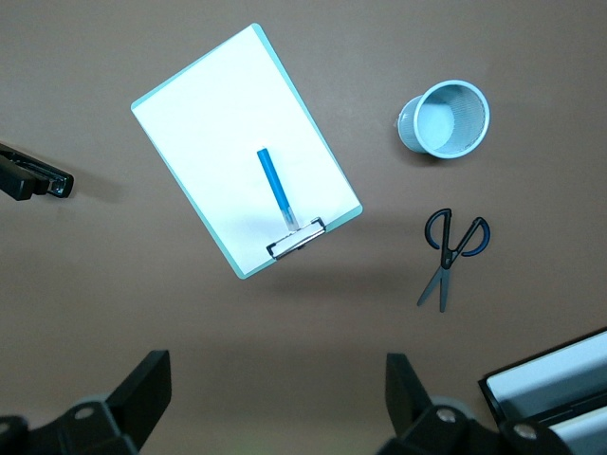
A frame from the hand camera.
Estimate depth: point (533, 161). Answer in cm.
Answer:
53.3 cm
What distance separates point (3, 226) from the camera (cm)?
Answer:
57.6 cm
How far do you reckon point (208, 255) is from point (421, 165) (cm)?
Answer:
35.3 cm
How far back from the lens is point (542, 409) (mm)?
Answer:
582 mm
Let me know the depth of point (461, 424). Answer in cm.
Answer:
10.1 cm
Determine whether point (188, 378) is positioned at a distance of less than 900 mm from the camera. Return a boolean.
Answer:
true
